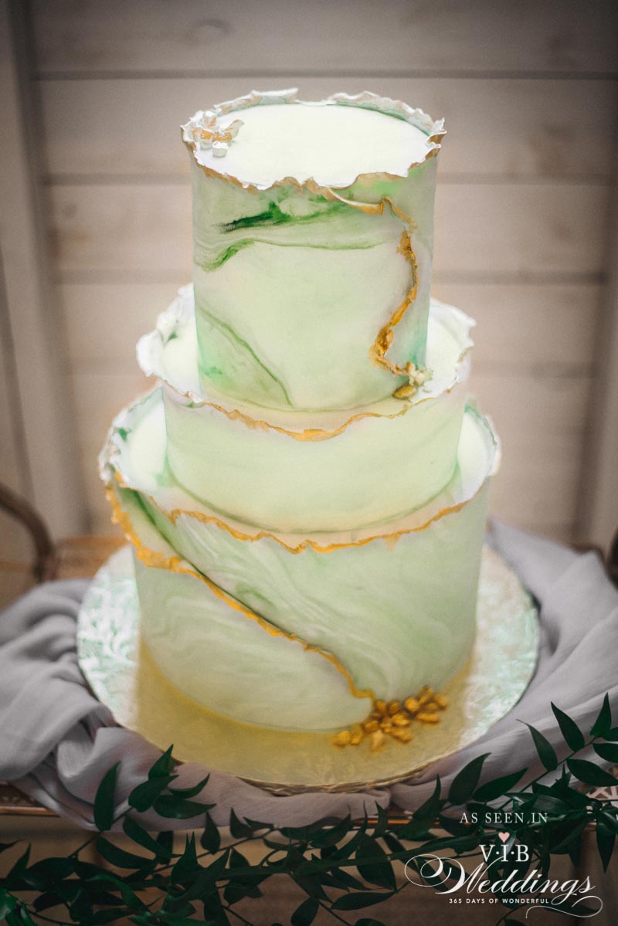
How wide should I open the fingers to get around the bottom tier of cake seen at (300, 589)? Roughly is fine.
26 cm.
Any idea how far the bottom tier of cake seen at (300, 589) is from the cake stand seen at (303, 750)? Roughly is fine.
13 cm.
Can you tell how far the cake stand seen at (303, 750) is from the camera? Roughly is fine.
98 cm.
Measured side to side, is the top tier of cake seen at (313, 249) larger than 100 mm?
Yes.
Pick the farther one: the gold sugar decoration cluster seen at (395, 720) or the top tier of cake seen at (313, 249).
The gold sugar decoration cluster.
